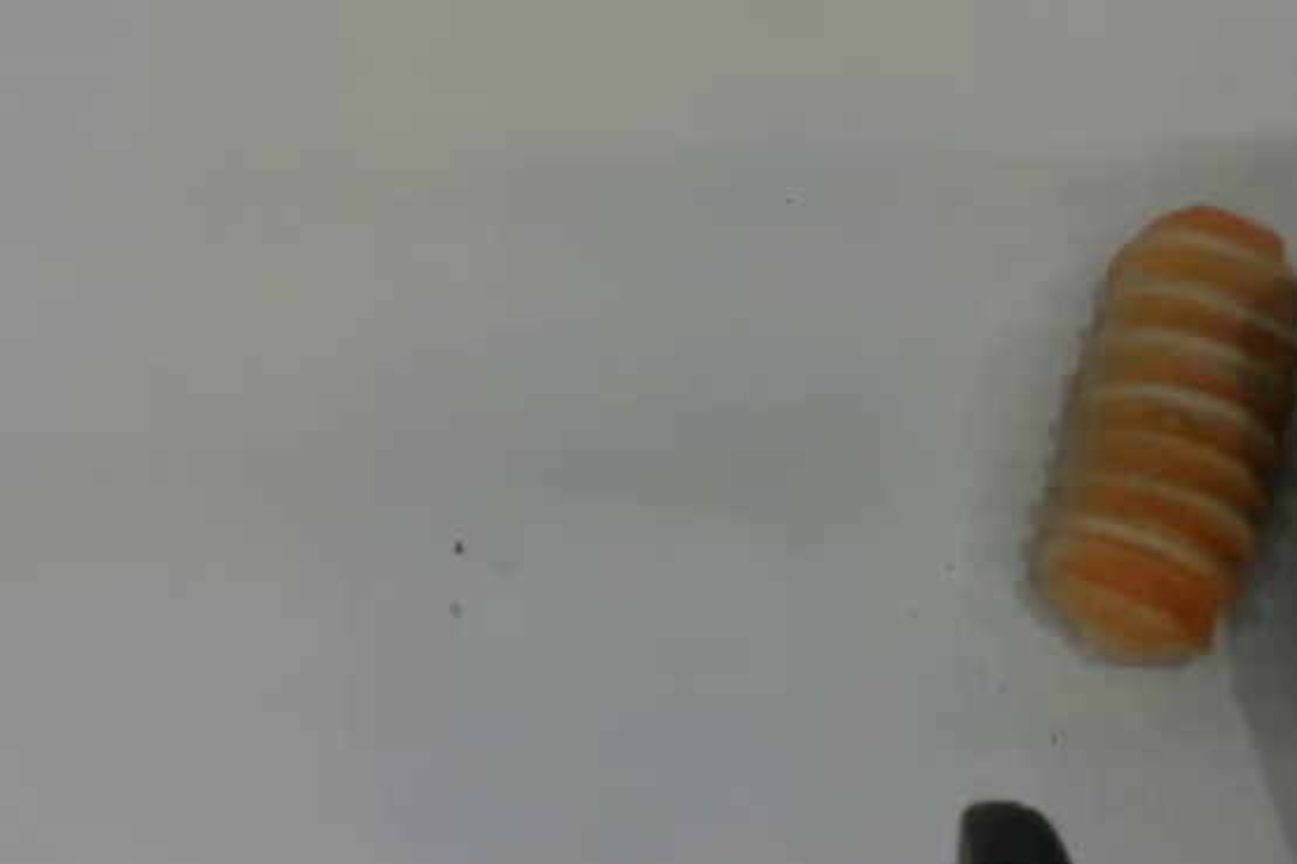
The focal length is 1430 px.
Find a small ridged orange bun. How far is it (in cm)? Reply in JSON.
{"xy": [1167, 432], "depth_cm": 41.6}
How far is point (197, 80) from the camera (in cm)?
50.3
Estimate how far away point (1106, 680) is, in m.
0.435
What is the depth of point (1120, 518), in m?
0.409
